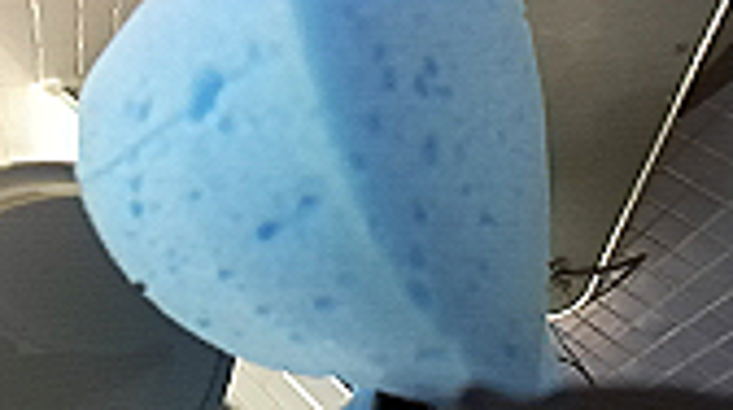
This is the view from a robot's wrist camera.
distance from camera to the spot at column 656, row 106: 34.5 centimetres
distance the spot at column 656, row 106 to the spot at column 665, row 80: 2.3 centimetres
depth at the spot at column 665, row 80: 33.7 centimetres
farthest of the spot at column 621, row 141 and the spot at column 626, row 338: The spot at column 626, row 338
